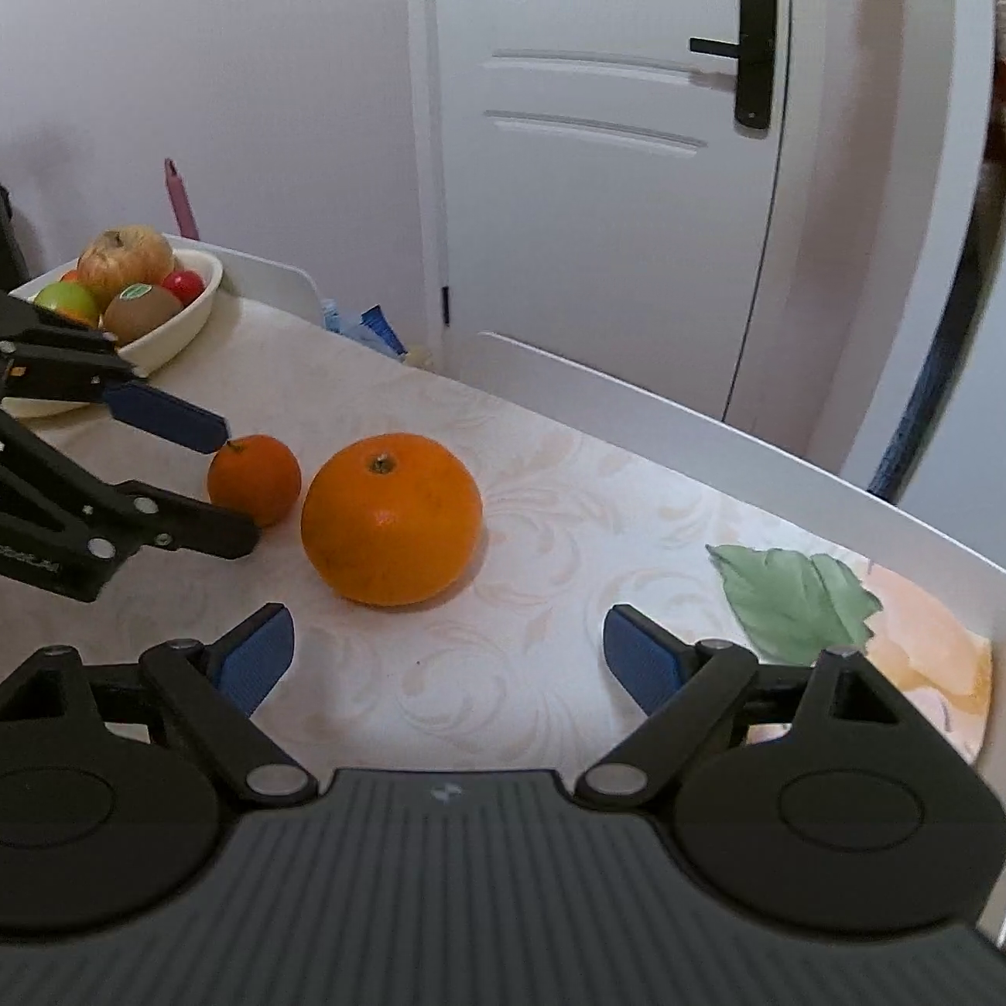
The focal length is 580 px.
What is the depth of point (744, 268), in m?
0.905
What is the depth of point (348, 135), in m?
1.075
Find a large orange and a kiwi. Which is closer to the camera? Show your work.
Large orange: pixel (391, 521), depth ~ 16.5 cm
Kiwi: pixel (142, 309), depth ~ 29.8 cm
Depths: 16.5 < 29.8
Closer: large orange
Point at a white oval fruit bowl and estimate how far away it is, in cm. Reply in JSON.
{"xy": [167, 340], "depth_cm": 29.4}
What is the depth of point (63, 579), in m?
0.126
